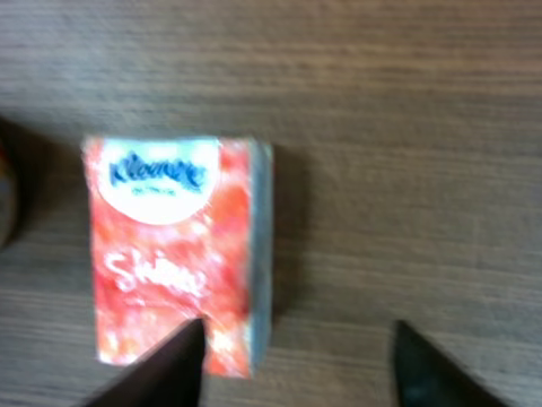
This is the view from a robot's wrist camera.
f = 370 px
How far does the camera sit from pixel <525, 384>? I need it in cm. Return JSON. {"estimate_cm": 12}
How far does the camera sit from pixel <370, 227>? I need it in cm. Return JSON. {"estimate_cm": 13}
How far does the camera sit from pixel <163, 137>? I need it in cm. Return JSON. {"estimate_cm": 14}
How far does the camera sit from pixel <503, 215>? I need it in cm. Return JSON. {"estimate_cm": 12}
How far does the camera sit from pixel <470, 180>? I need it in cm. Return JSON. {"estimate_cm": 12}
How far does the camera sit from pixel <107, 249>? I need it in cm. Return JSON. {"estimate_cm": 11}
